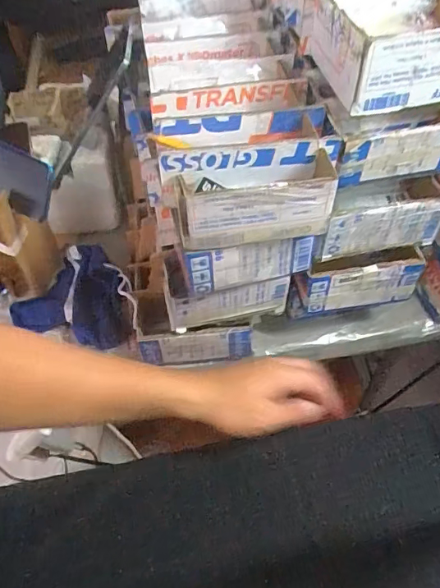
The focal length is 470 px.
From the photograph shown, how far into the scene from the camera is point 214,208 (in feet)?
1.438

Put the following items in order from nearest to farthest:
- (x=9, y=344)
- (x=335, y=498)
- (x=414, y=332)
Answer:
(x=9, y=344), (x=335, y=498), (x=414, y=332)

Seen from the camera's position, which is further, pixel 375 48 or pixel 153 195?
pixel 153 195

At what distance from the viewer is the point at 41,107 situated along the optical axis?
0.965 m

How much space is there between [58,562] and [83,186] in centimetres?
56.5

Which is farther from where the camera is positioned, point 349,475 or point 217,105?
point 217,105

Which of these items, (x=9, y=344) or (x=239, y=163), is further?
(x=239, y=163)

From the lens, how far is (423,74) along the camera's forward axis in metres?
0.471

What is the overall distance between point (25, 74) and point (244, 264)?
1.554 metres

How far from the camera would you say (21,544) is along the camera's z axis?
402 millimetres

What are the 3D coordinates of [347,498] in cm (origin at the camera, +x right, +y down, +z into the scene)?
(11.8, 18.9, 42.3)

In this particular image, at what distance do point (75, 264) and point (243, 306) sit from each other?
1.010 ft

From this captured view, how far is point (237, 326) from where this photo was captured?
2.041 ft

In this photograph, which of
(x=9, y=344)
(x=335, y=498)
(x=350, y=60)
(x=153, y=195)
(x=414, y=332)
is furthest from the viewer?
(x=414, y=332)

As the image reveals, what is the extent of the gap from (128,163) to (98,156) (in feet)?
0.155

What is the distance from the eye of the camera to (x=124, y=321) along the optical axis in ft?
2.287

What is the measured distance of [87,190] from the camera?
78.7 centimetres

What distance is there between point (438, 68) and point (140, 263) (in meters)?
0.441

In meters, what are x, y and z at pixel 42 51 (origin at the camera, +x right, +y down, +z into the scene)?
(-0.578, -0.787, 1.551)

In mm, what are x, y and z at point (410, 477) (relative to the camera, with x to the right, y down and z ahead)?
(180, 174, 434)

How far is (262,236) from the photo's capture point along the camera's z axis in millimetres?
486

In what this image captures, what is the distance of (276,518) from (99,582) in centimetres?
16.1

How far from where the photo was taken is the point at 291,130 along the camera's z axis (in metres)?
0.520
